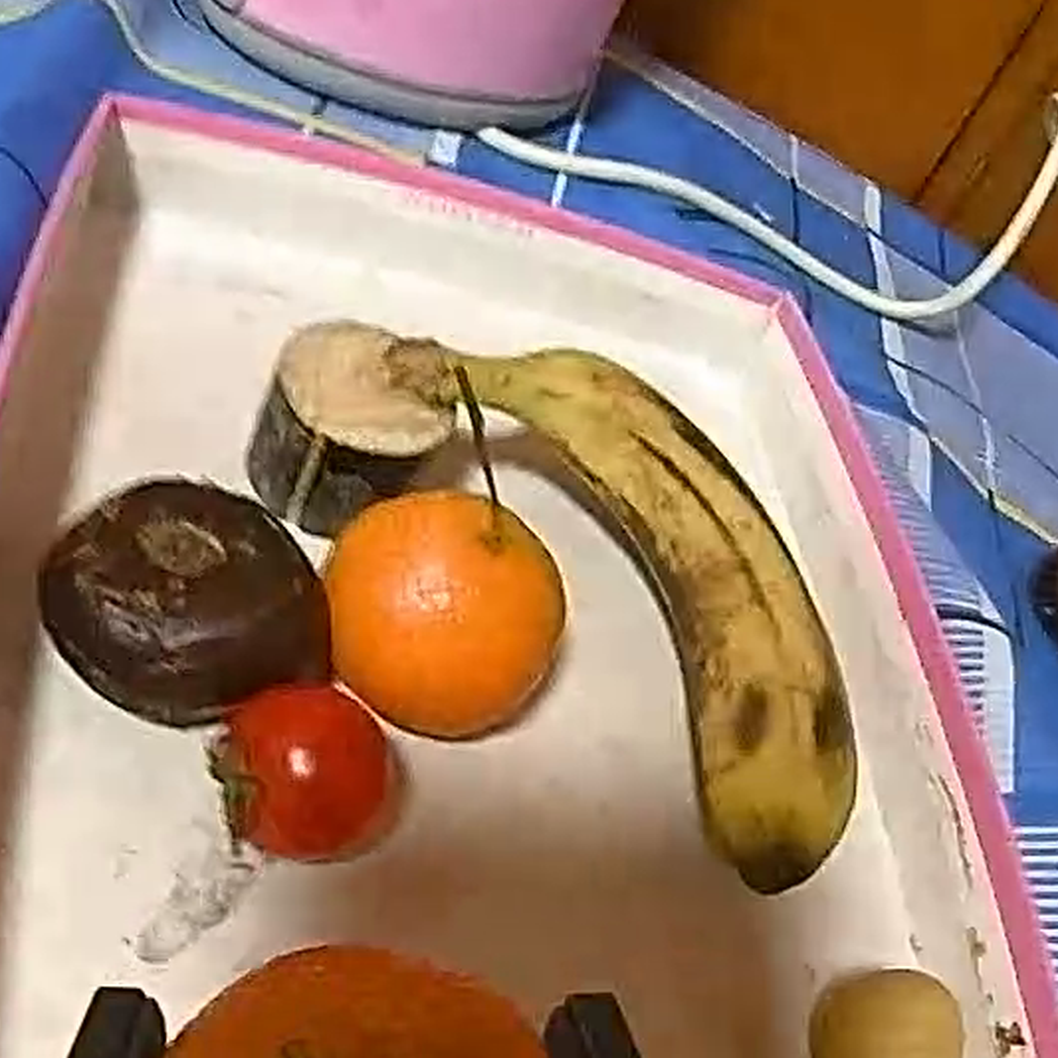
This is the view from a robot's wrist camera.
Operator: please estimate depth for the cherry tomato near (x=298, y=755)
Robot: Its depth is about 16.9 centimeters.
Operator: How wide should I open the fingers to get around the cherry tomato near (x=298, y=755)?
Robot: 2.6 centimeters, roughly.
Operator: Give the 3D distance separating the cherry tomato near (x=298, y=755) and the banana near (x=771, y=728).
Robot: About 8.4 centimeters, straight-line.
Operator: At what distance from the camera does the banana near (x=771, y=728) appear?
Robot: It's about 19.8 centimeters away.
